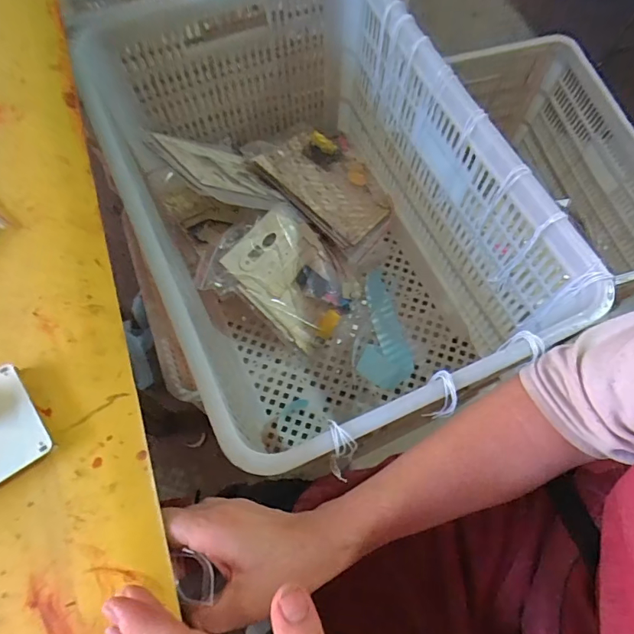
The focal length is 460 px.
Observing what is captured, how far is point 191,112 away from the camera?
79.1 centimetres

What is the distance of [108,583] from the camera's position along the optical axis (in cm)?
28.5

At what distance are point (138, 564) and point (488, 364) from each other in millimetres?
329

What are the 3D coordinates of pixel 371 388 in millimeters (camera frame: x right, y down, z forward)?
(89, 117, 732)

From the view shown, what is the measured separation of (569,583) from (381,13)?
68.8 centimetres

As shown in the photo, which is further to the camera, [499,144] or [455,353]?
[455,353]

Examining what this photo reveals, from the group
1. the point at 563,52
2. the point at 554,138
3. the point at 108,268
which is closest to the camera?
the point at 108,268

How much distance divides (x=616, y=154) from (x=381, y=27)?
2.580ft

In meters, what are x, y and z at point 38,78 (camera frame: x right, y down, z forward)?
(-0.266, -0.228, 0.465)

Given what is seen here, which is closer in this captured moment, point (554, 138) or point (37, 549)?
point (37, 549)

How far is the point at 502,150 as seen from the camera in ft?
1.702

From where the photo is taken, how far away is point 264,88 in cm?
83.0

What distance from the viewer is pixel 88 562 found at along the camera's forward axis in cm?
29.1

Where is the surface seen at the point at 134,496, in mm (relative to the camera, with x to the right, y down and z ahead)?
(-124, 124, 313)

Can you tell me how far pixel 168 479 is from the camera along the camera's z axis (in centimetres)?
103.0

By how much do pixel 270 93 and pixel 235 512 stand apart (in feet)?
2.436

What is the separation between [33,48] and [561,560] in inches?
26.75

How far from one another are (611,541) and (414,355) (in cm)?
48.0

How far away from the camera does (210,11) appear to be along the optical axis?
73.6cm

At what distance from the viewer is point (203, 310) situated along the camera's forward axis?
76.4cm

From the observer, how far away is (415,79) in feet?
2.027

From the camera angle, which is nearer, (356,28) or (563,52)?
(356,28)

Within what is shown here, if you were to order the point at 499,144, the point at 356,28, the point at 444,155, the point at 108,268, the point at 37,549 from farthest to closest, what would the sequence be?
the point at 356,28 > the point at 444,155 > the point at 499,144 > the point at 108,268 > the point at 37,549
